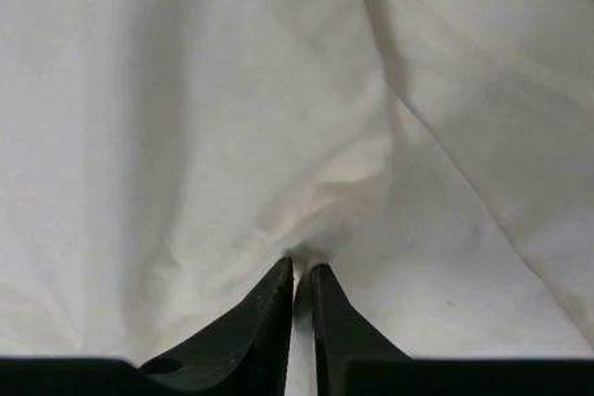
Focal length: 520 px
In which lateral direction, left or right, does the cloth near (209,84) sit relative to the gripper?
left
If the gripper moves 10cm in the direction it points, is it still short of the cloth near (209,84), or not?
no
